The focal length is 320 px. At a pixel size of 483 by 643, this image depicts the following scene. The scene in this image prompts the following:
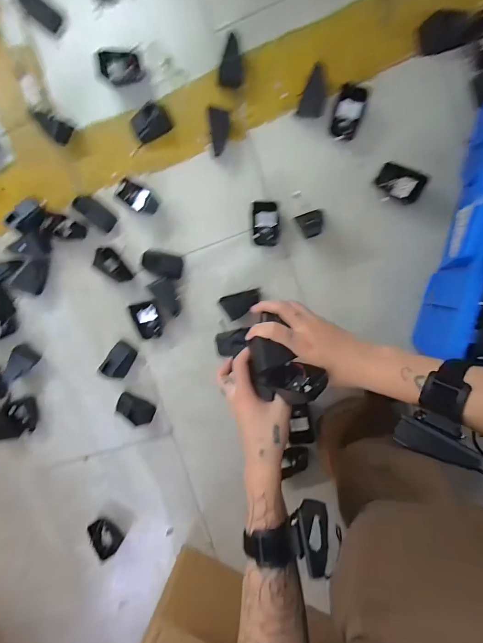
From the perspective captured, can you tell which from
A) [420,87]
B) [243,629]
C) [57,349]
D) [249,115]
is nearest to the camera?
[243,629]

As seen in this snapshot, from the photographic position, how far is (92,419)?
59.8 cm

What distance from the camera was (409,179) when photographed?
452 mm

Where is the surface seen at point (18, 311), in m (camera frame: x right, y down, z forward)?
(-0.412, -0.019, 0.604)

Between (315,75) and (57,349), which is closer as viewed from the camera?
(315,75)

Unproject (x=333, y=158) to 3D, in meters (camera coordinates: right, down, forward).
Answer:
(0.138, -0.248, 0.473)

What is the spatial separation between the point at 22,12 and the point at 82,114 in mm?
197

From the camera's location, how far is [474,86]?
1.428ft

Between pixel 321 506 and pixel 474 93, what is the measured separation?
590 mm

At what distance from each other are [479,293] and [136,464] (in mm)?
613

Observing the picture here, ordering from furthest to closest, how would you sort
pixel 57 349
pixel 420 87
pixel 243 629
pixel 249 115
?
pixel 57 349 > pixel 249 115 > pixel 420 87 > pixel 243 629

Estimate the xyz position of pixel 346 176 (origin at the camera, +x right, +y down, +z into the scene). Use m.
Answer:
(0.160, -0.221, 0.477)

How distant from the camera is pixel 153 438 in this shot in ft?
1.95

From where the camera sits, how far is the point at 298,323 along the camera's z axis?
0.37 meters

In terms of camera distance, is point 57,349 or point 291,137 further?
point 57,349

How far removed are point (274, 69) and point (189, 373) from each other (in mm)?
522

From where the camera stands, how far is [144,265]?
1.710 feet

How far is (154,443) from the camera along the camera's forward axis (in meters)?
0.60

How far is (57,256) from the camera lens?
574 mm

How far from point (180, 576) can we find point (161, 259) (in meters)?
0.55

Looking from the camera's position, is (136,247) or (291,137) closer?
(291,137)

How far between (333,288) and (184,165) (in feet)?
1.04

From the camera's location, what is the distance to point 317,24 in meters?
0.48
